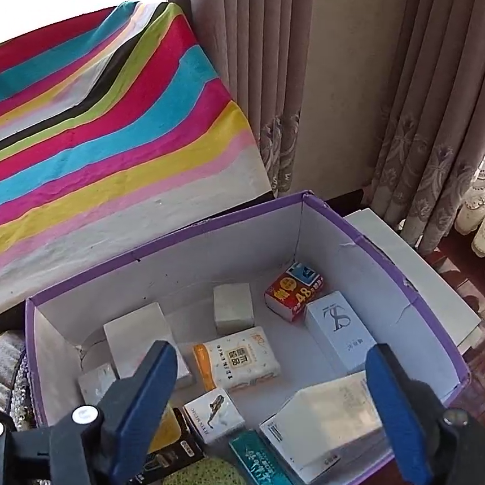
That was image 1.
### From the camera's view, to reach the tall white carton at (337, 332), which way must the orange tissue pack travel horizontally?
right

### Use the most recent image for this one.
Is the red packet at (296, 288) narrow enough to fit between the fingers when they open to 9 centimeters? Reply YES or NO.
YES

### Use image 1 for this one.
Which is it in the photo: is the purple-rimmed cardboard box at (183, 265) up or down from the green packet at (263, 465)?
up

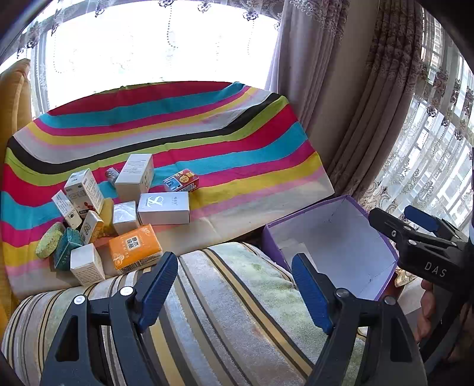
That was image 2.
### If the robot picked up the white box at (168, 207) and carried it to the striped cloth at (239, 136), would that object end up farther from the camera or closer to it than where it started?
farther

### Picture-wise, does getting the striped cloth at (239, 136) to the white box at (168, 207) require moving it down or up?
down

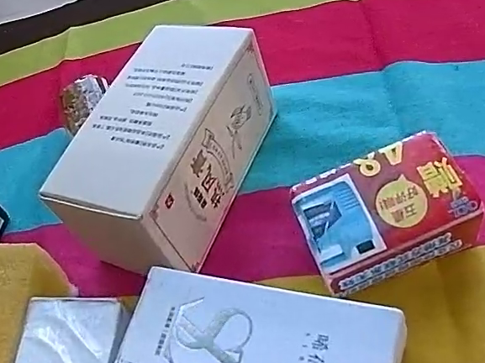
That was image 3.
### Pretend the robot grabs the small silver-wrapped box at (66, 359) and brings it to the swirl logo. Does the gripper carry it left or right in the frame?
right

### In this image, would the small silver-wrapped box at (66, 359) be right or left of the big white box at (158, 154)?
left

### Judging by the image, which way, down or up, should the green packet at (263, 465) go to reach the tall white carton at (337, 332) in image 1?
up

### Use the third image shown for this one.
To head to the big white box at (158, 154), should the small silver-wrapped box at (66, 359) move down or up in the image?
up

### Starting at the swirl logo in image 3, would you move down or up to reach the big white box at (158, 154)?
up

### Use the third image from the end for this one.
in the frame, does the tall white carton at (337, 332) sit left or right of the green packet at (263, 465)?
right

